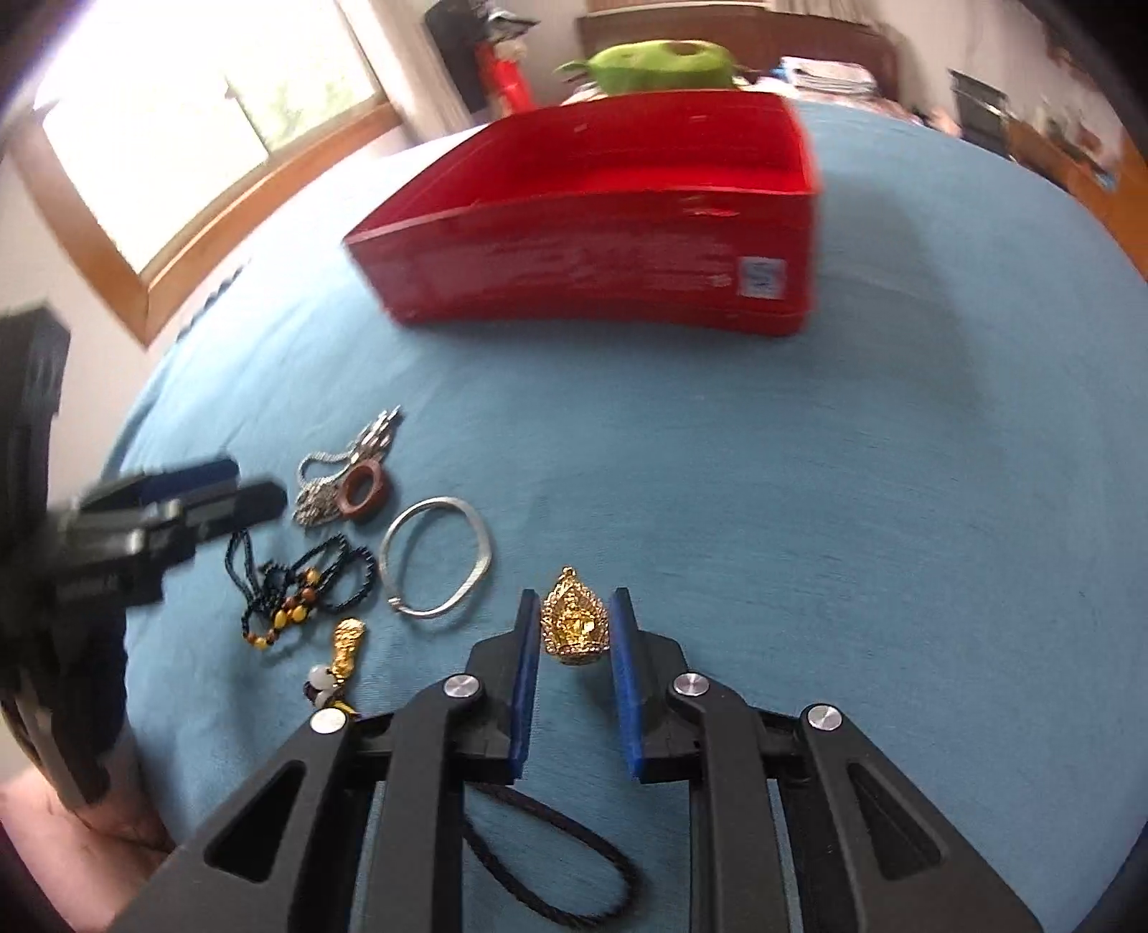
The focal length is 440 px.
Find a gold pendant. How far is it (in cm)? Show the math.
Pixel: (575, 621)
Opposite edges: (572, 567), (576, 666)
Apparent span = √((576 − 572)² + (666 − 567)²) = 99 px
True span ≈ 2.9 cm
Distance from the camera = focal length × true span ÷ apparent span = 440 × 2.9 ÷ 99 = 12.9 cm
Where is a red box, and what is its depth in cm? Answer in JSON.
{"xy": [596, 266], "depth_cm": 17.2}
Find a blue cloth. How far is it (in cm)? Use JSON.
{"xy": [790, 467], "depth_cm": 14.0}
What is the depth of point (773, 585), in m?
0.123
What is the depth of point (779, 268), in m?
0.140
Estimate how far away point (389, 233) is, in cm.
18.2
